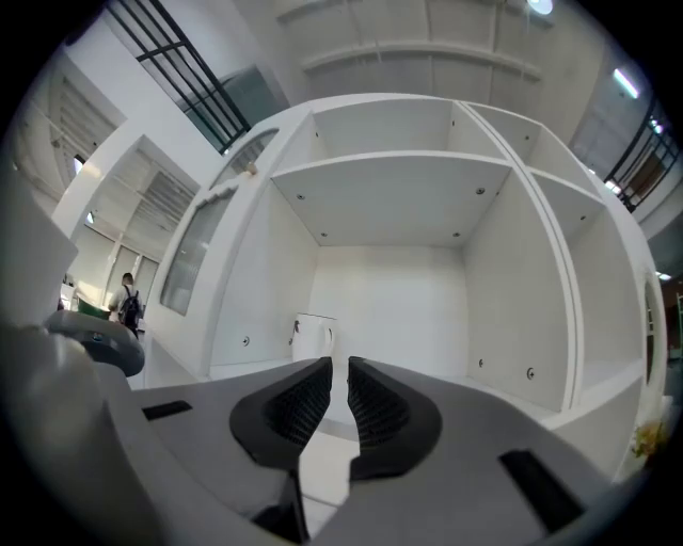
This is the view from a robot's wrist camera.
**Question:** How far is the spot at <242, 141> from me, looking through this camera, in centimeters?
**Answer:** approximately 39.8 cm

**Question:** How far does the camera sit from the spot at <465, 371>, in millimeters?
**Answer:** approximately 264 mm

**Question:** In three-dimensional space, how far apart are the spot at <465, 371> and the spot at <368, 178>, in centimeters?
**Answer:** approximately 42.8 cm

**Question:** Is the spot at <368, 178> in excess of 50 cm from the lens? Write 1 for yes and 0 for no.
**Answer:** 0

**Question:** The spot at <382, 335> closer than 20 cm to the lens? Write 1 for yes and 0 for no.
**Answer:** 0

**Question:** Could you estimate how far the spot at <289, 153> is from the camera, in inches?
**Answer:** approximately 11.3 in

